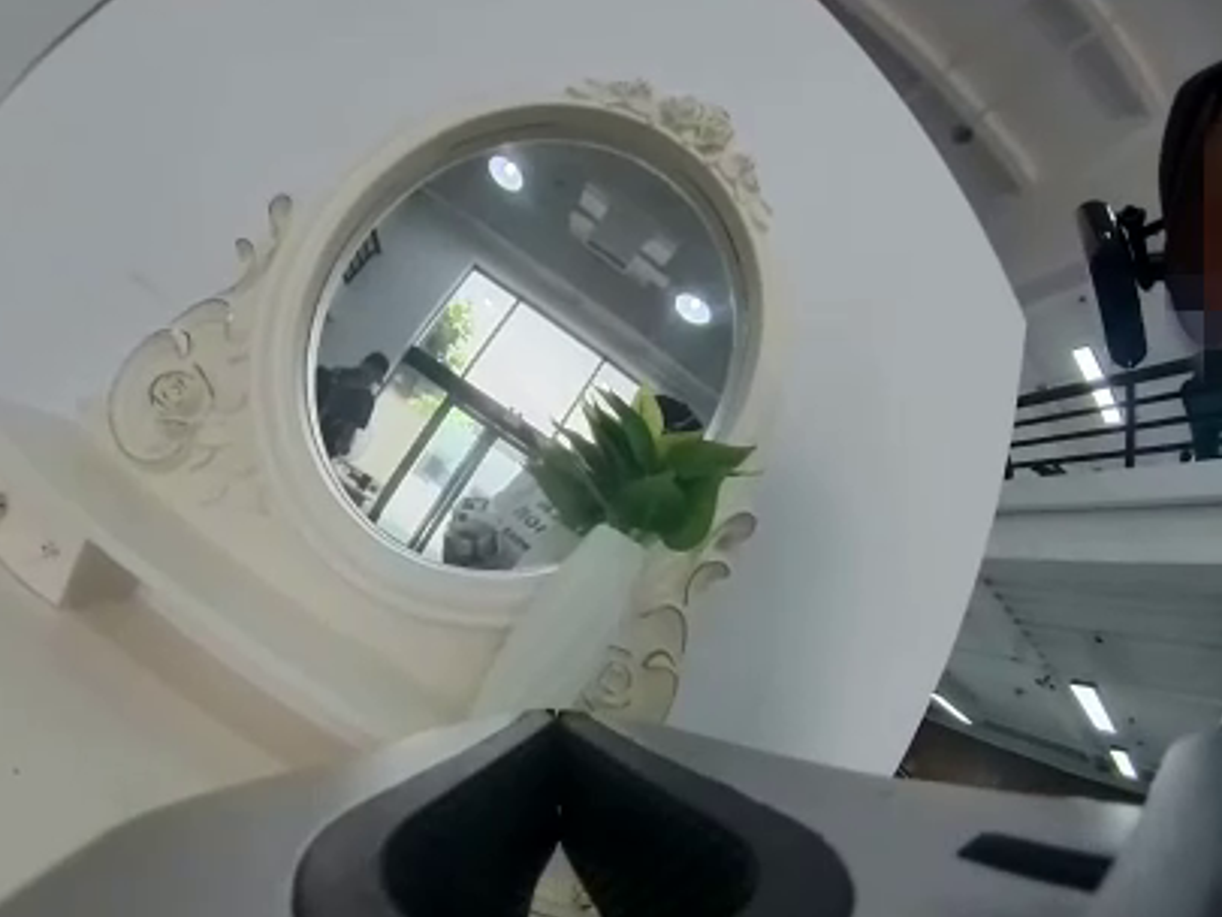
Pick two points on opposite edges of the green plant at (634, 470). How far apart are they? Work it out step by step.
Physical size: about 10.1 cm
Opposite edges: (604, 525), (666, 415)
Size in pixels = sqrt((666 - 604)^2 + (525 - 415)^2) = 126 px
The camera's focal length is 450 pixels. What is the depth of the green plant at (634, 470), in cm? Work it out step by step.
Depth = focal length * physical size / size in pixels = 450 * 10.1 / 126 = 36.1 cm
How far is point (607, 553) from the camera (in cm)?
35.0
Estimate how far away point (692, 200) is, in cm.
51.7
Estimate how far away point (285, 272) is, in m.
0.39
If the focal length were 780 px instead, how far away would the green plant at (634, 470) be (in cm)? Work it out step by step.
Depth = focal length * physical size / size in pixels = 780 * 10.1 / 126 = 62.5 cm
